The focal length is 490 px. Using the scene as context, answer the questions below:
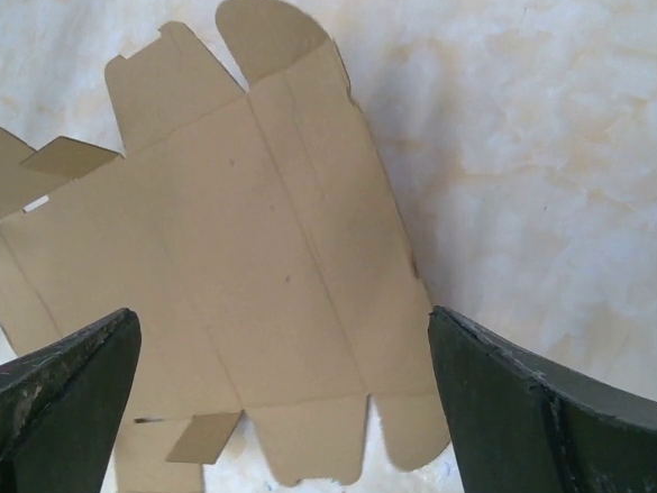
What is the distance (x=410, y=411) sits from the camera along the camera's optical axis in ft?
0.835

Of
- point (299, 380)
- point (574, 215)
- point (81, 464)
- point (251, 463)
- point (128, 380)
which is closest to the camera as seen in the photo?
point (81, 464)

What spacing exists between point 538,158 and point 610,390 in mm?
172

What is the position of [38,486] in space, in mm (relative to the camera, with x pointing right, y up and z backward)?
(-54, -45, -86)

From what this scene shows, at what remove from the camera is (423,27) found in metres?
0.283

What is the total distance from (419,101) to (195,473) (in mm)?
283

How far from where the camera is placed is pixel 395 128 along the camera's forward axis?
284 millimetres

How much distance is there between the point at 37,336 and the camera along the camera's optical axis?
338mm

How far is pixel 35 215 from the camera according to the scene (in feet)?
1.003

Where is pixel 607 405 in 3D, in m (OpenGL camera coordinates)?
(0.045, -0.026, -0.081)

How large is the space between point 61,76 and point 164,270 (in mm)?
355

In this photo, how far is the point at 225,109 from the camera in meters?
0.243

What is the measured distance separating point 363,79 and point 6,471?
276mm

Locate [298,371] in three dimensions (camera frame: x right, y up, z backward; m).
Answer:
(-0.018, -0.073, -0.284)

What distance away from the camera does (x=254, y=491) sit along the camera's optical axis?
301mm

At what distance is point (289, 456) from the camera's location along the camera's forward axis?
11.44 inches

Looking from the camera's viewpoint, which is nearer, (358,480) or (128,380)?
(128,380)

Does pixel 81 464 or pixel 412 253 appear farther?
pixel 412 253

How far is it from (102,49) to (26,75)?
0.165 meters

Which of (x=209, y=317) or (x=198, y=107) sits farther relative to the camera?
(x=209, y=317)

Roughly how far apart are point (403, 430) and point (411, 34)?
22.3cm

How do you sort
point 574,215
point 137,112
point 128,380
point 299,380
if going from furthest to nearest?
point 299,380
point 137,112
point 574,215
point 128,380

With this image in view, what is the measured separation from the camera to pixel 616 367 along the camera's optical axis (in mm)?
212
